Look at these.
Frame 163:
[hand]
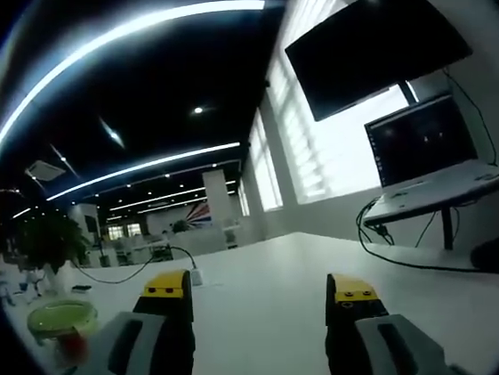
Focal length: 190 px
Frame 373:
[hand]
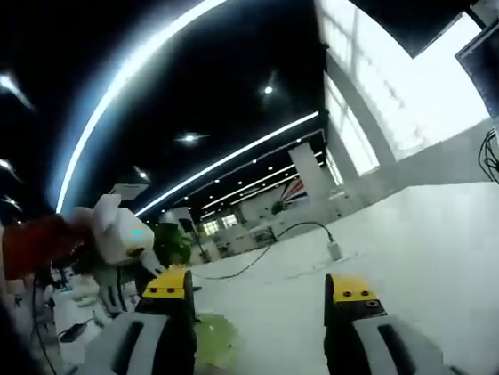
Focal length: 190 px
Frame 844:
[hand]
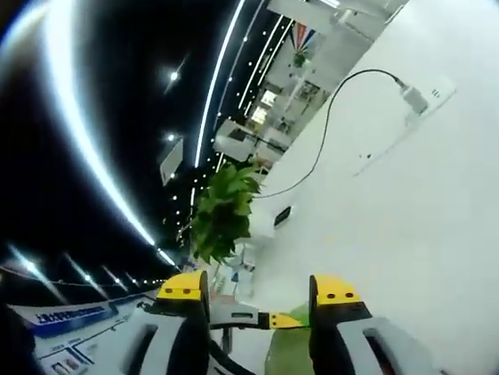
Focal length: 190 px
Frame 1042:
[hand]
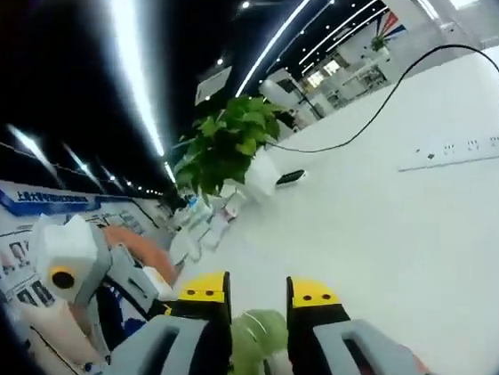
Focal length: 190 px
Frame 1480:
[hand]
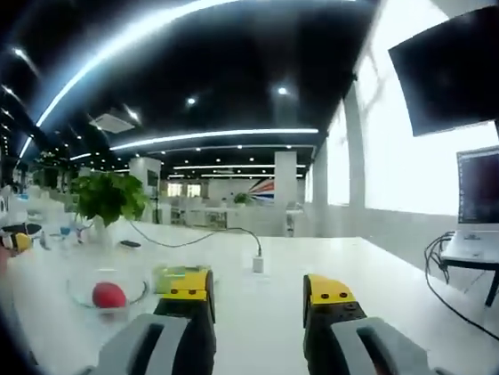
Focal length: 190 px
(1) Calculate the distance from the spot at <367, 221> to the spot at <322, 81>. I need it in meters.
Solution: around 2.23 meters
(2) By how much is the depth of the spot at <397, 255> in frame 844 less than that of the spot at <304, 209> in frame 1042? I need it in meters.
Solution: 0.21 meters
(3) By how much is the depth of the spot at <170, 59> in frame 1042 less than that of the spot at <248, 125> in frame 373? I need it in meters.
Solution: 1.44 meters
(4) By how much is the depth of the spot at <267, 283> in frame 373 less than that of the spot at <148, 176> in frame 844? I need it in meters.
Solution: 3.07 meters
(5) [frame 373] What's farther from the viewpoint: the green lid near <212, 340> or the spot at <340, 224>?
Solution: the spot at <340, 224>
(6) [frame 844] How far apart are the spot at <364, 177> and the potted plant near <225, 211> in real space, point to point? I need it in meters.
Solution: around 0.41 meters
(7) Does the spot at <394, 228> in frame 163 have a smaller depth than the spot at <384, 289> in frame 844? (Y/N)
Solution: N
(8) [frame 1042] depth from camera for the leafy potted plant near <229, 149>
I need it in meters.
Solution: around 0.48 meters
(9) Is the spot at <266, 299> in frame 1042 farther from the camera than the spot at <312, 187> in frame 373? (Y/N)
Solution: N
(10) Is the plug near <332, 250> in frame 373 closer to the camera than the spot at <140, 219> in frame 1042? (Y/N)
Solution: Y
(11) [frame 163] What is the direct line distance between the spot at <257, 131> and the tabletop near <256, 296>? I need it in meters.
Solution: around 3.49 meters
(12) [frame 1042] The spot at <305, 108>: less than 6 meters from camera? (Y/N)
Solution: Y
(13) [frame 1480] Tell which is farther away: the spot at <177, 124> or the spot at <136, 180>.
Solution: the spot at <177, 124>
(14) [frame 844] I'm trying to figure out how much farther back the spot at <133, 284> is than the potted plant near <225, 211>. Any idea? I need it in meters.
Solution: around 3.38 meters
